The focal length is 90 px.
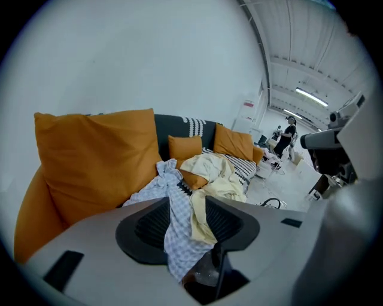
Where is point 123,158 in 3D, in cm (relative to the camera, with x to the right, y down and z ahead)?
(-22.5, 1.9, 27.4)

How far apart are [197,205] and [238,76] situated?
1588 millimetres

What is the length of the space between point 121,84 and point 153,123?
0.931 feet

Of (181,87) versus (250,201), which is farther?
(250,201)

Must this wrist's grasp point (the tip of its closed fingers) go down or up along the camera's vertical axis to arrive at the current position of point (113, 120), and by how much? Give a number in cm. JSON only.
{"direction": "up", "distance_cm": 17.0}

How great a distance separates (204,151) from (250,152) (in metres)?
0.559

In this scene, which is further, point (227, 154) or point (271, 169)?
point (271, 169)

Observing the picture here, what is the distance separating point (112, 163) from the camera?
0.240 metres

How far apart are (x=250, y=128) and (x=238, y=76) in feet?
2.931

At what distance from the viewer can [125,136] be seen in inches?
11.04

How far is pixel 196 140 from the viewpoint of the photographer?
69.4cm

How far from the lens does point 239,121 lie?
1423mm

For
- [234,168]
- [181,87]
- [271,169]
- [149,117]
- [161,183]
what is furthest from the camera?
[271,169]

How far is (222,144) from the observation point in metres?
0.906

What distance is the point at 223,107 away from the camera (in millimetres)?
1046

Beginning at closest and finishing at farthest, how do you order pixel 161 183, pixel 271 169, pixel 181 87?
pixel 161 183 < pixel 181 87 < pixel 271 169

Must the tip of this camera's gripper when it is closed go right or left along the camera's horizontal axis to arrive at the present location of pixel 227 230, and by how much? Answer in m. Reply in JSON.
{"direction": "right", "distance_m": 0.025}

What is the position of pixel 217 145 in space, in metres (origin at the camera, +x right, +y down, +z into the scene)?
(0.293, -0.080, 0.916)

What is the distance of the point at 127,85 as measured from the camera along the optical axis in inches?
14.09

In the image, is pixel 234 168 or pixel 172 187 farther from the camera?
pixel 234 168

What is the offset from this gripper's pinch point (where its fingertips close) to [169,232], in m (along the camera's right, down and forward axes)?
(-0.066, 0.188, 0.109)

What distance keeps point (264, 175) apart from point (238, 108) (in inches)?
50.76

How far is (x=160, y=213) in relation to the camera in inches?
3.01

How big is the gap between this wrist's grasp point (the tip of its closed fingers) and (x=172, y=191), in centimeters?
27.7

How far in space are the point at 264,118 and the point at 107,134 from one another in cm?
643.5

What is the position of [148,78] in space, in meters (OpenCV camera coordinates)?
(-0.235, -0.440, 0.409)

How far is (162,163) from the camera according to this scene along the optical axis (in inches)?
16.04
